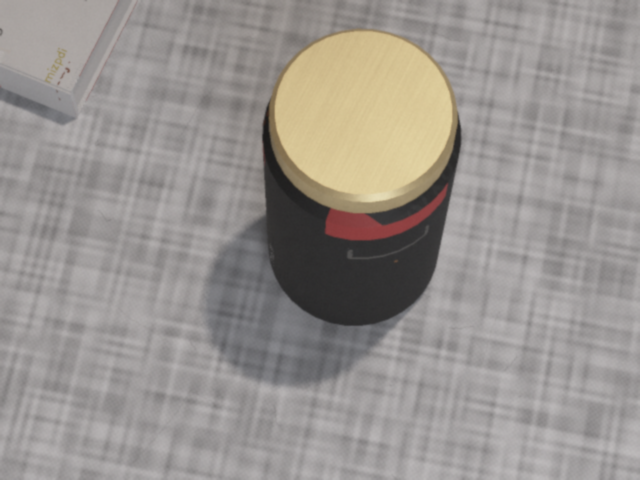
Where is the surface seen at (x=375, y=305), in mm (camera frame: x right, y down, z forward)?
(22, 26, 744)

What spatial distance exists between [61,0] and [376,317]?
19.1 cm

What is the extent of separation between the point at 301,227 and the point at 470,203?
13.6 cm

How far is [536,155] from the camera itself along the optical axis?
80.0cm

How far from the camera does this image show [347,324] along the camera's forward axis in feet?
2.513

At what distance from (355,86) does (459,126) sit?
43 mm

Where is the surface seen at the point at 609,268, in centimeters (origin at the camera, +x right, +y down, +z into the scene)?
(12.1, 1.2, 78.3)

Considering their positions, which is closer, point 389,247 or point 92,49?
point 389,247

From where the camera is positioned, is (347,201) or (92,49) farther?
(92,49)

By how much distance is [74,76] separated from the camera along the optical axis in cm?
78.2

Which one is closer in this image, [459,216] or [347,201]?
[347,201]

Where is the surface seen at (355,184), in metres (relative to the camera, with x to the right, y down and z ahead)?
(0.012, -0.019, 0.640)

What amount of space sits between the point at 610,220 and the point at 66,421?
0.242 meters

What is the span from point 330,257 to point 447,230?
11.0 cm

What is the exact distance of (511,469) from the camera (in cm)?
75.5

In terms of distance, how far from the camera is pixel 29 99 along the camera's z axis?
80.7cm

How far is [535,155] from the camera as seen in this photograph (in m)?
0.800

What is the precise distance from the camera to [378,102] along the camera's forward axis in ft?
2.132

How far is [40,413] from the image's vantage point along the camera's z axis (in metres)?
0.761

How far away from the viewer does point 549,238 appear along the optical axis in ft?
2.584

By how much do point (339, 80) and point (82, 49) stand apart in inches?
6.79
